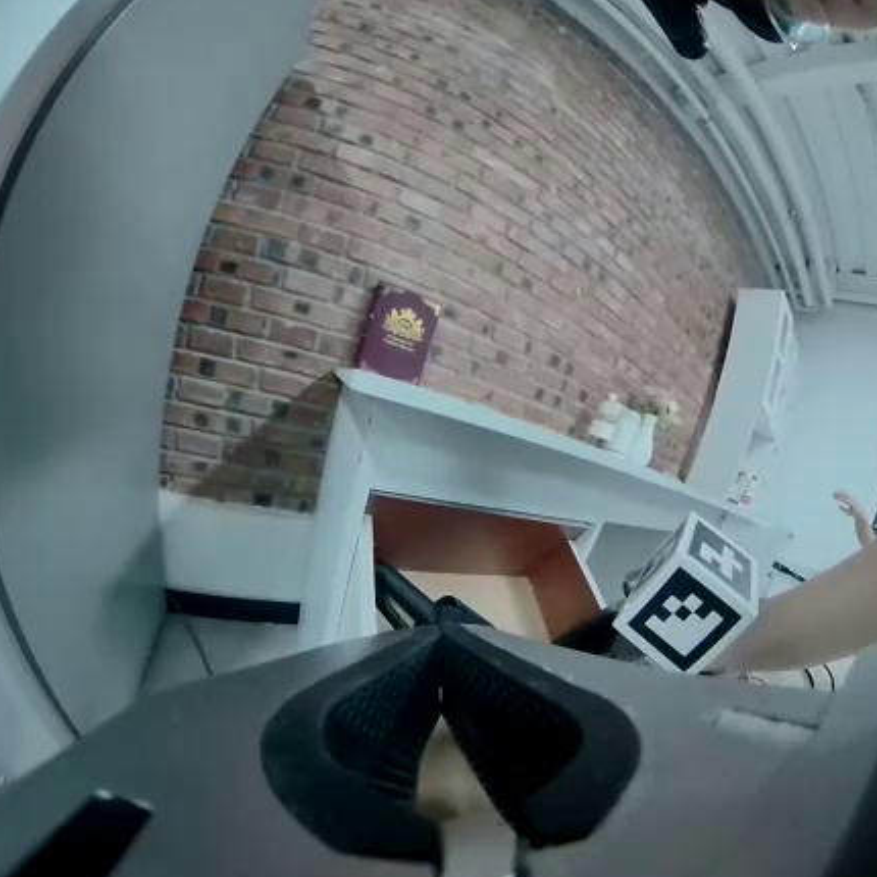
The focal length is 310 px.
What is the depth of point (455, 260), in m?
0.716
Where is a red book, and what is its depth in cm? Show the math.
Pixel: (400, 321)
Opposite edges: (365, 324), (430, 342)
Apparent size = √((430 − 365)² + (342 − 324)²) = 67 px
Physical size ≈ 15.8 cm
Distance = focal length × physical size ÷ apparent size = 310 × 15.8 ÷ 67 = 73.1 cm
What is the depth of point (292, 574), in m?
0.802
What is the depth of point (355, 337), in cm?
69.4
